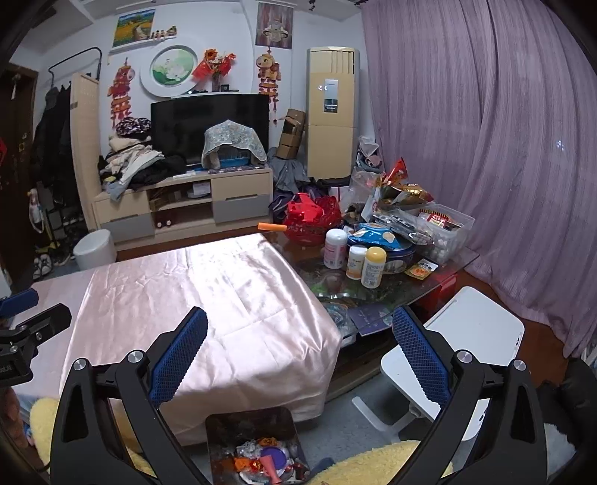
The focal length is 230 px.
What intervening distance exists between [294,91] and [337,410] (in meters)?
2.557

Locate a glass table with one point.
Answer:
(392, 291)

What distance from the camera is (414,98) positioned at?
1435 mm

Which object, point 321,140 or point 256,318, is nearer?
point 256,318

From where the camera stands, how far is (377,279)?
0.552 metres

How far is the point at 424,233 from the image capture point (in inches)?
24.02

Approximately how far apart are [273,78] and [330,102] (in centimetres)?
67.6

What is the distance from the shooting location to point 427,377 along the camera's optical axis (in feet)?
0.232

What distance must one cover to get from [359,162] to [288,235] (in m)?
1.616

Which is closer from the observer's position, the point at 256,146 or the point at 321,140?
the point at 256,146

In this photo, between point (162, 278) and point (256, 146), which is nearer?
point (162, 278)

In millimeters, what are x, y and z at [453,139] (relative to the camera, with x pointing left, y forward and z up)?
(-1136, 1268, 775)

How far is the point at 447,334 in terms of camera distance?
0.550 m

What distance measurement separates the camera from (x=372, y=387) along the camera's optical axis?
663 millimetres

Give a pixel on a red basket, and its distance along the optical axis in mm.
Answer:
[312,218], 734 mm

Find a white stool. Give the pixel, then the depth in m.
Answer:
(463, 336), 0.532 m

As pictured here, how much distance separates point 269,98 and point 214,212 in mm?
1187

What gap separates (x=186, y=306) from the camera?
0.482m

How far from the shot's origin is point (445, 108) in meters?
1.225

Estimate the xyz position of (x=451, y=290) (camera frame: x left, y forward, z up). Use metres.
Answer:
(-0.587, 0.728, -0.171)
